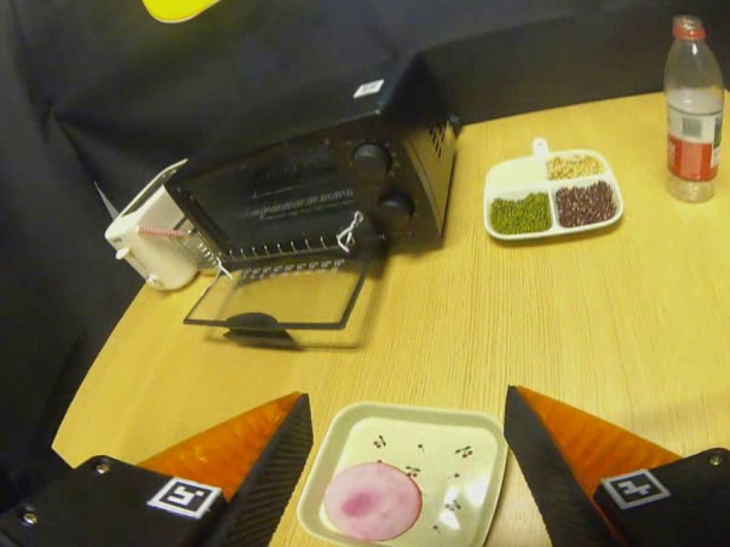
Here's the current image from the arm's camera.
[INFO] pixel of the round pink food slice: (x=373, y=501)
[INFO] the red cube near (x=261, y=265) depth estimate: No red cube visible.
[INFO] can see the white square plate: Yep.
